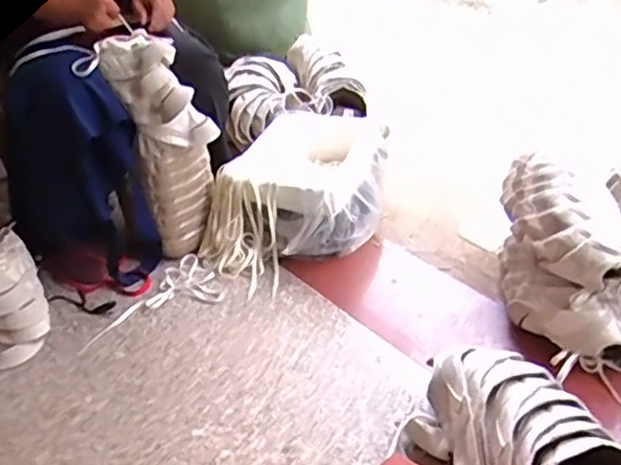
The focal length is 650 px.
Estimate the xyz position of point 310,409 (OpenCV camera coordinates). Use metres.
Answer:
(0.001, 0.284, 1.051)

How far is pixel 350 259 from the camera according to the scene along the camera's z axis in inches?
55.59

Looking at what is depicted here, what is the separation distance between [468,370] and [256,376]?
38.4 centimetres

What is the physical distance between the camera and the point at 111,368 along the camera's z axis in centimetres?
117.5

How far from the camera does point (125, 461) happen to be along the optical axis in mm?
1003

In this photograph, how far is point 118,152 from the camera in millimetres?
1278

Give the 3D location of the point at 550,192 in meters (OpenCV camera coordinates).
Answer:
(0.406, -0.067, 1.105)

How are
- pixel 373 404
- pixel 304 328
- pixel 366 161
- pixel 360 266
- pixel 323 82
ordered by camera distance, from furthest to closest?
pixel 323 82, pixel 366 161, pixel 360 266, pixel 304 328, pixel 373 404

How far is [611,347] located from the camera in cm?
104.4

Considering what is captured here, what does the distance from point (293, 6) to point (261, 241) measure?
112.1cm

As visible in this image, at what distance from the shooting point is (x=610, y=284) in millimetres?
1022

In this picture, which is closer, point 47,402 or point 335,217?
point 47,402

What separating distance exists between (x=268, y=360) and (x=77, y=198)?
53.7 cm

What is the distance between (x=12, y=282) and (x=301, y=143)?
73.2cm

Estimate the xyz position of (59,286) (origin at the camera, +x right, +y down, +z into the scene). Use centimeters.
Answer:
(-53.6, 11.5, 139.4)

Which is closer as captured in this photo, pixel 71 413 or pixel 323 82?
pixel 71 413

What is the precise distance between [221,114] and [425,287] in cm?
58.3

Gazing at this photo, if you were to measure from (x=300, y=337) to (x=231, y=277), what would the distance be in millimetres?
245

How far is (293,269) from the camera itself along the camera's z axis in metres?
1.39

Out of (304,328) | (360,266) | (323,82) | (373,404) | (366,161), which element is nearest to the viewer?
(373,404)

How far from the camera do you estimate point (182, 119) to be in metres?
1.28

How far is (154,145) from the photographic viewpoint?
1.29 meters

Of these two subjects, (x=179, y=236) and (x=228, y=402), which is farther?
(x=179, y=236)
